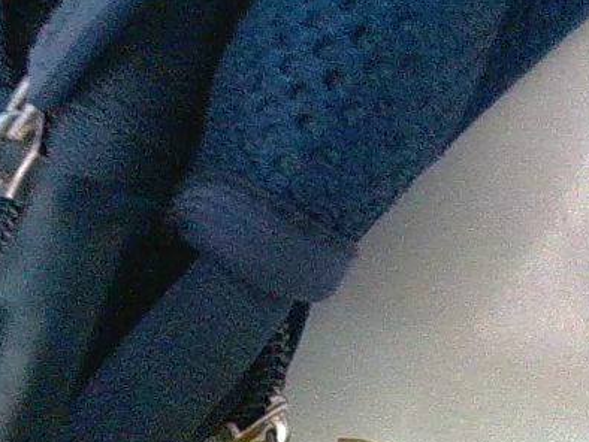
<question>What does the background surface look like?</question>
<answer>plain, pale grey-white surface</answer>
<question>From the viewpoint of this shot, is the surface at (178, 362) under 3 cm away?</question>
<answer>no</answer>
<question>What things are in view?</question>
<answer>blue mesh strap, webbing, zippers, metal pulls</answer>
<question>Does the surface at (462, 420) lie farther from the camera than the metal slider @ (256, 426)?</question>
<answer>yes</answer>
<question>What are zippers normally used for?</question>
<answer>opening and closing something</answer>
